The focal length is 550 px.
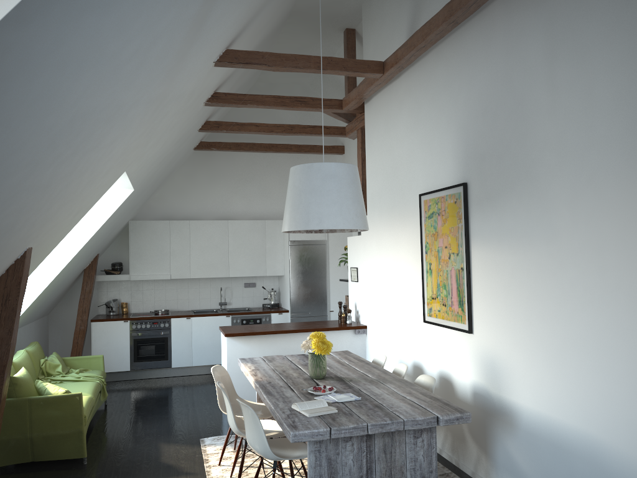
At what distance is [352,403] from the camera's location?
3639 mm

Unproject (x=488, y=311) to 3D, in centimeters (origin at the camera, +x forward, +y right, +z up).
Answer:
(408, 126, -54)

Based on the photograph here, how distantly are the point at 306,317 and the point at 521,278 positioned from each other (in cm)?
537

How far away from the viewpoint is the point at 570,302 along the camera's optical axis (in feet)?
10.7

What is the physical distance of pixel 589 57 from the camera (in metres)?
3.08

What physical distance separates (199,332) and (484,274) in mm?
5315

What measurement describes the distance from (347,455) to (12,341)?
254 centimetres

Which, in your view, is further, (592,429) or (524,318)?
(524,318)

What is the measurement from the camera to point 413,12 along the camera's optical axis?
5.23 meters

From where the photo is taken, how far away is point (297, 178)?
422 cm

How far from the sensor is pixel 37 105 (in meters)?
2.31

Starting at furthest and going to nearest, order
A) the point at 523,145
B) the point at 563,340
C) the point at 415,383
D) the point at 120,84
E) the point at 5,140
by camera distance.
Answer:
1. the point at 415,383
2. the point at 523,145
3. the point at 563,340
4. the point at 120,84
5. the point at 5,140

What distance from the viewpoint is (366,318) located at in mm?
6611

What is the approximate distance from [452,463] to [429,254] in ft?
5.79

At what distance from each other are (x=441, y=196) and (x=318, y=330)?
2474mm

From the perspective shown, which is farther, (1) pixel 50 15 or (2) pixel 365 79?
(2) pixel 365 79

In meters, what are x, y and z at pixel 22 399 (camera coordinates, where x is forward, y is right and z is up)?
(4.69, -2.51, -1.37)

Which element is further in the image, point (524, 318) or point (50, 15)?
point (524, 318)

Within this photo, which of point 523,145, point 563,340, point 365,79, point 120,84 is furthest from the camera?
point 365,79

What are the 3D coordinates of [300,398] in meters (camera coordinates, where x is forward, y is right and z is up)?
(3.80, -0.12, -1.10)

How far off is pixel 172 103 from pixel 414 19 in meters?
2.40

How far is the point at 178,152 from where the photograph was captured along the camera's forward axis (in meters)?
7.53

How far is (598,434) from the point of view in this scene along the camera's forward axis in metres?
3.05
